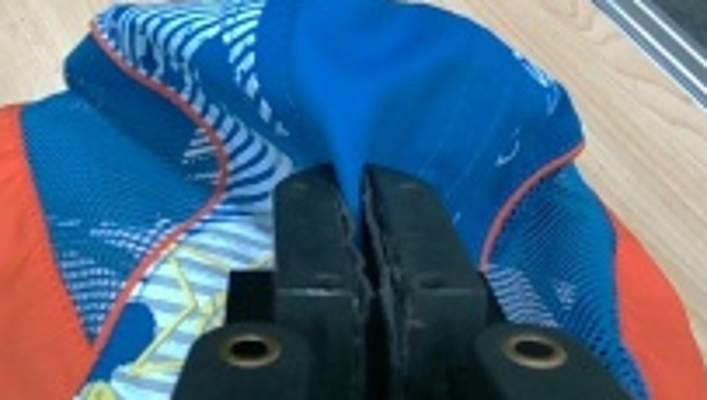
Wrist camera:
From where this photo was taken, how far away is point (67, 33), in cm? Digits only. 42.3
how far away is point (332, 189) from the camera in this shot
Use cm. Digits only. 10.5
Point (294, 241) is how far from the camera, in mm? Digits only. 89
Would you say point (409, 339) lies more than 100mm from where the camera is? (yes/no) no
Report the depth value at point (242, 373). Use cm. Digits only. 6.7
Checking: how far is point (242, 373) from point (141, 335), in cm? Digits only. 5.9
